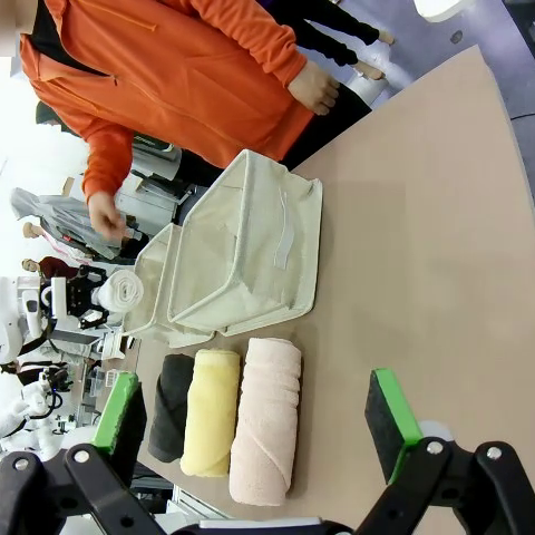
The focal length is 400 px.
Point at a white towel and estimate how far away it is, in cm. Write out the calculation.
Position in the image: (120, 294)
Edge pixels: (105, 308), (137, 276)
Size in pixels = sqrt((137 - 105)^2 + (308 - 276)^2) = 45 px
True size ≈ 9.0 cm
Depth = focal length * true size / size in pixels = 400 * 9.0 / 45 = 80.0 cm
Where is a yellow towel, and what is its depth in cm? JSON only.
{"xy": [216, 367], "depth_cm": 63.9}
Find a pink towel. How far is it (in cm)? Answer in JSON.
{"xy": [266, 431], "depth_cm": 46.8}
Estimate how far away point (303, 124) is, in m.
0.837
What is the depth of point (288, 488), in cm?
46.8
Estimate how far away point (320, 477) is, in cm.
44.2
